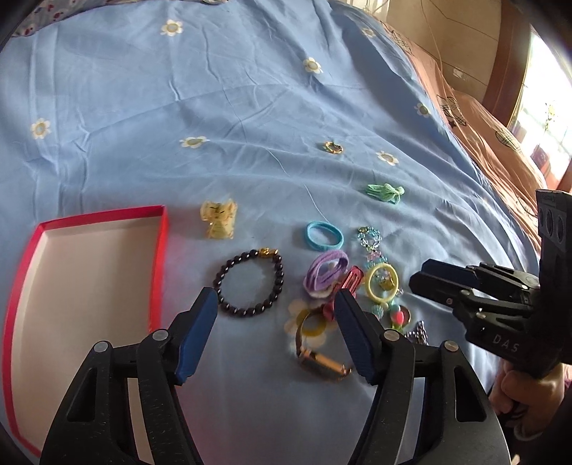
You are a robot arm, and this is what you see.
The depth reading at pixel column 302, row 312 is 17.7 centimeters.
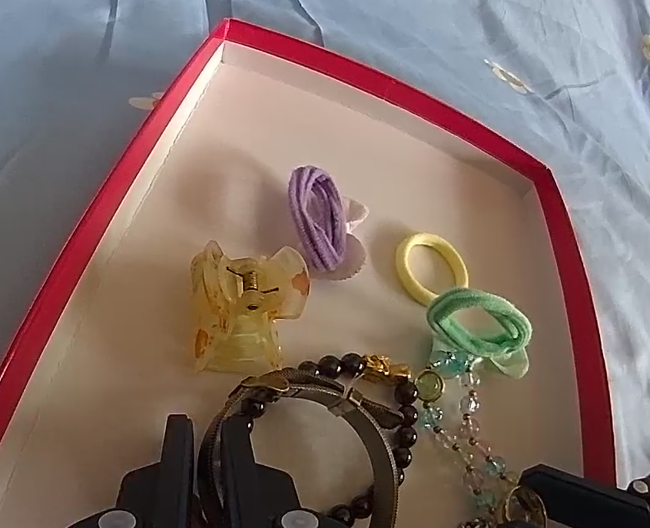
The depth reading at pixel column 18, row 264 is 13.4 centimeters.
